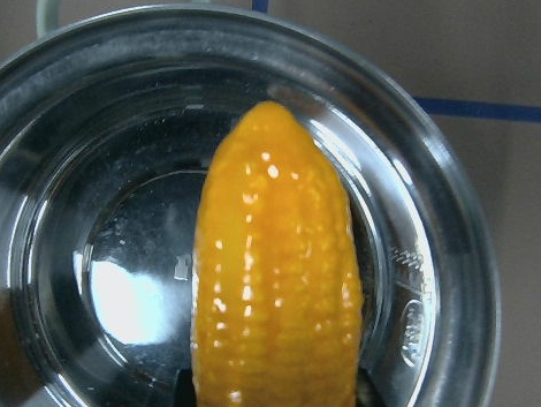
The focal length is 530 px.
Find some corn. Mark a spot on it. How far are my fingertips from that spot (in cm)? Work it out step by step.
Where the fingertips would meet: at (272, 405), depth ≈ 16.0 cm
Corn: at (276, 274), depth ≈ 13.5 cm
Forward = object depth − fingertip depth = 13.5 − 16.0 = -2.5 cm
Right of the fingertips ≈ 0.0 cm
Down from the fingertips ≈ -4.2 cm
Distance = √(forward² + right² + down²) = √((-2.5)² + 0.0² + (-4.2)²) = 4.9 cm
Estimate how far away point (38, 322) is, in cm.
27.4
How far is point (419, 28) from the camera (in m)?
0.331
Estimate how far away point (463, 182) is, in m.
0.206
